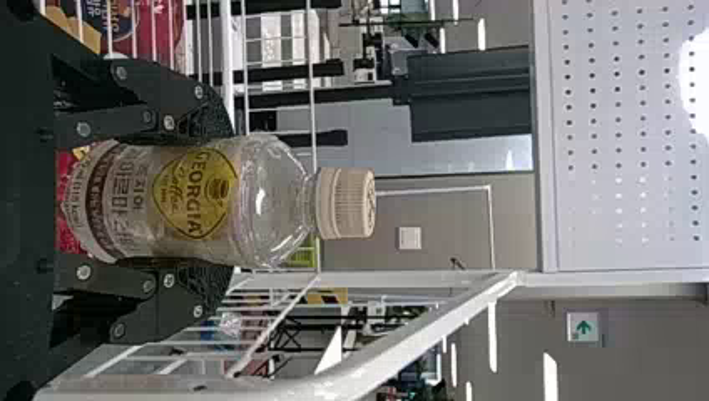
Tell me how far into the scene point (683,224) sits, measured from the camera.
Around 0.37 m.

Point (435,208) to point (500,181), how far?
Around 0.38 m.

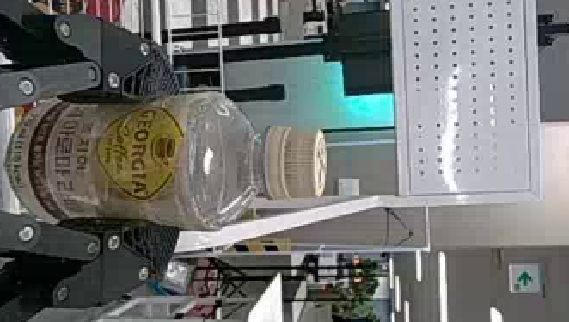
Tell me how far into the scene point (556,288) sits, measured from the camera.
Around 2.51 m.

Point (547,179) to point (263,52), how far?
Around 1.69 m.

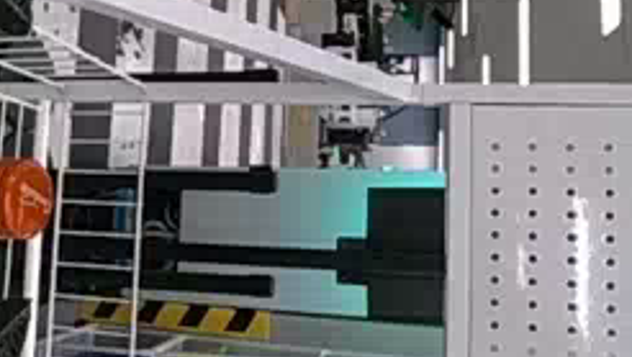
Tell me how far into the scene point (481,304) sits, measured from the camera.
Around 0.42 m.

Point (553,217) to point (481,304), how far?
Around 0.08 m.

